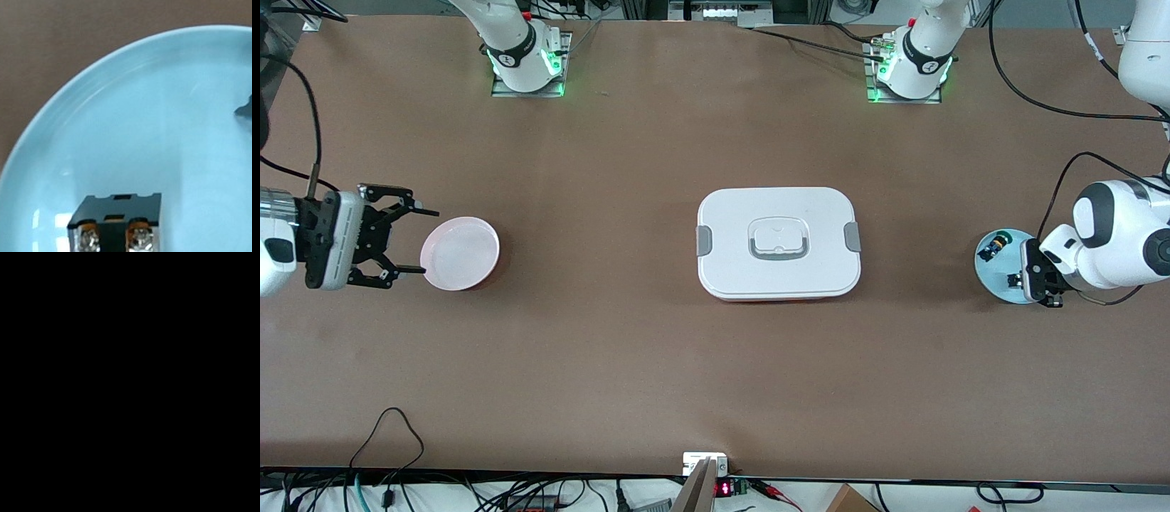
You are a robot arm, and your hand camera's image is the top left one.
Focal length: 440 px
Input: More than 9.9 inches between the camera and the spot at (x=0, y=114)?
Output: no
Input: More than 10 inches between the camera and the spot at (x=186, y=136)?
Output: no
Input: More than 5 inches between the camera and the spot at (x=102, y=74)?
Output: yes
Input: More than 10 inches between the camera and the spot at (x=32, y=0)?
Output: no
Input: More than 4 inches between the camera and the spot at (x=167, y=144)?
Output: yes
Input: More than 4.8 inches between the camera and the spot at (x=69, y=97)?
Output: yes
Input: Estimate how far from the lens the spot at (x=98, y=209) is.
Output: approx. 6.1 inches
